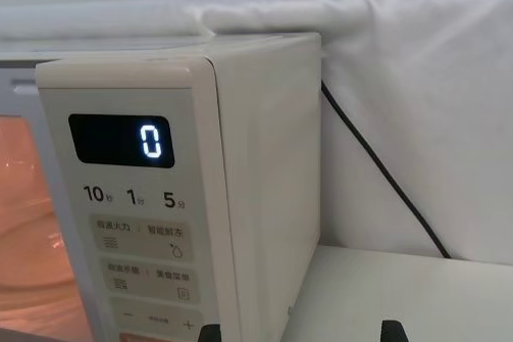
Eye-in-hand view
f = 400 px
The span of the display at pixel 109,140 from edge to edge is 2.4 cm.
